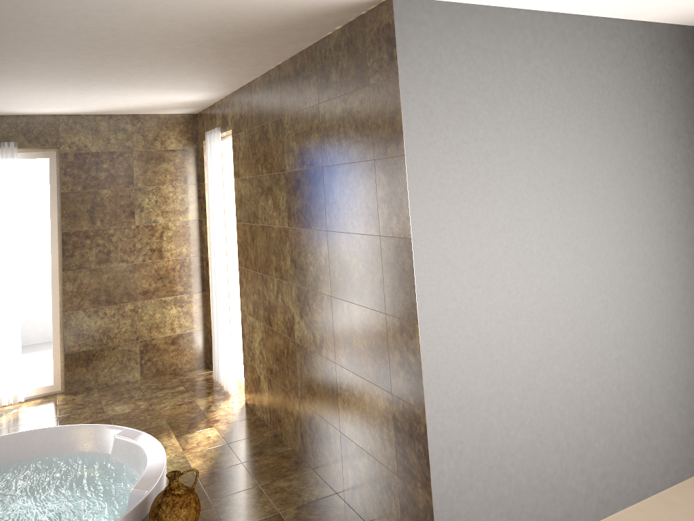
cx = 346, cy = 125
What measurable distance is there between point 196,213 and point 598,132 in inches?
159

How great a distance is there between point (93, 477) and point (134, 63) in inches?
96.5

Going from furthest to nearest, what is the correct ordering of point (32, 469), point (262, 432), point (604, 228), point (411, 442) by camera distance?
point (262, 432), point (32, 469), point (604, 228), point (411, 442)

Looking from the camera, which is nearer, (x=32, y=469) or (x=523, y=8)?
(x=523, y=8)

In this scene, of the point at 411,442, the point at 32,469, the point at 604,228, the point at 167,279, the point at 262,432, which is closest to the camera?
the point at 411,442

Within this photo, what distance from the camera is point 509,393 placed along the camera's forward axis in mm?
2647

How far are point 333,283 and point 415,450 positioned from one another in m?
0.95

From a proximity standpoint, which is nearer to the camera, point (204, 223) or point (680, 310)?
point (680, 310)

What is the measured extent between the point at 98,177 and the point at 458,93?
13.2ft

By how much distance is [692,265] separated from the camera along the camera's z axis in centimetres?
334

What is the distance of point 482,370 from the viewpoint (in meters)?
2.60

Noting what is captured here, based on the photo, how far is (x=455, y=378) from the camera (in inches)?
99.5

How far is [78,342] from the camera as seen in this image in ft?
17.3

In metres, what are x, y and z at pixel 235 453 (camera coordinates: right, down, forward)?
(-0.72, 2.12, 3.79)

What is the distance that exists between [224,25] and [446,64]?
110 cm

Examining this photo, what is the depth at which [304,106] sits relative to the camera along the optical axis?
352cm

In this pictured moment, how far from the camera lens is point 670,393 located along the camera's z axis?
313 centimetres

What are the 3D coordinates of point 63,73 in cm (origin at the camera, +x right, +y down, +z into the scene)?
(-180, -33, 372)

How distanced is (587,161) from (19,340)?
4840mm

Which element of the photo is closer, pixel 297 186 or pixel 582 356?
pixel 582 356

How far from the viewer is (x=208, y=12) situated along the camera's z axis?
2671mm

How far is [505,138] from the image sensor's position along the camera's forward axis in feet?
9.25

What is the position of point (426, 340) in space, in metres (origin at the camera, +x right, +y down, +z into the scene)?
(0.34, 0.91, 2.48)
